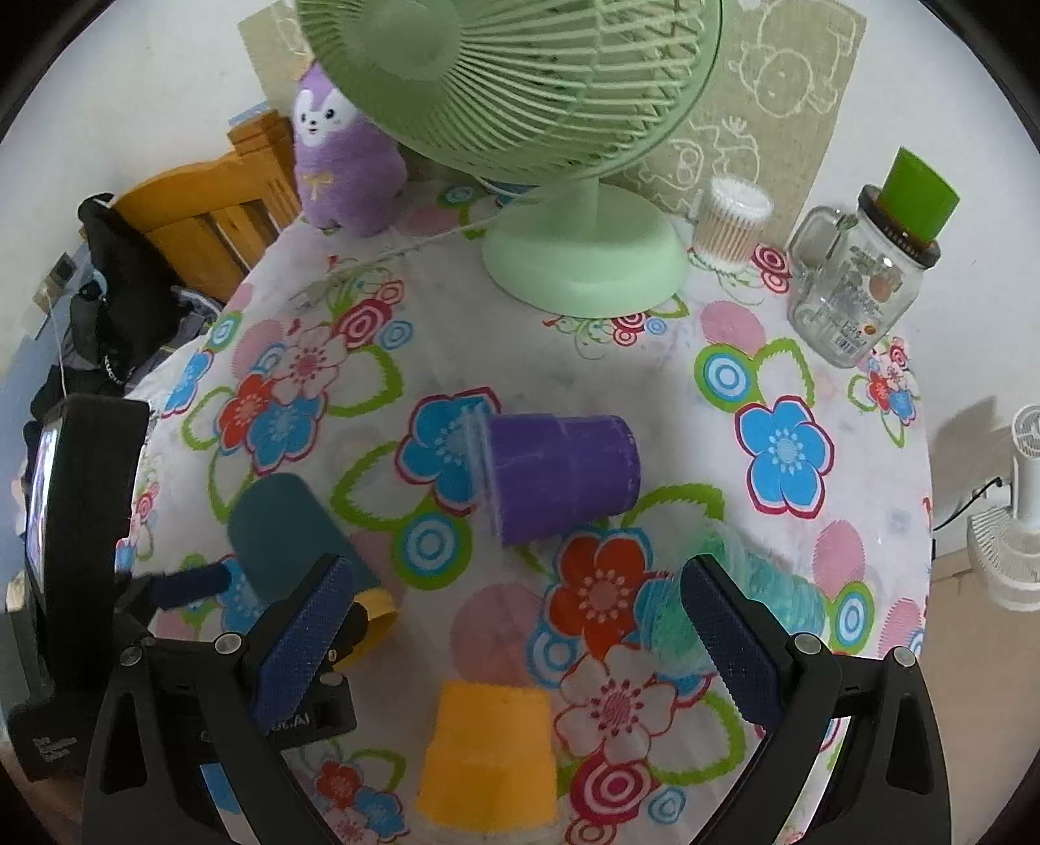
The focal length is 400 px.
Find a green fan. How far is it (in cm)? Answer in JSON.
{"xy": [579, 254], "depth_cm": 28.2}
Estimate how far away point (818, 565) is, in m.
0.198
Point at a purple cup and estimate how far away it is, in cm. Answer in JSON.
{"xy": [559, 475], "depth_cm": 17.7}
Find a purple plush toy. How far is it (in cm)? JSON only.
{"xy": [345, 169], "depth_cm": 28.1}
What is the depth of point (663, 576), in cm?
21.0
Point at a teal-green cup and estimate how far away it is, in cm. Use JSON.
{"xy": [788, 595], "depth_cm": 14.1}
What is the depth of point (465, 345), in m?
0.281
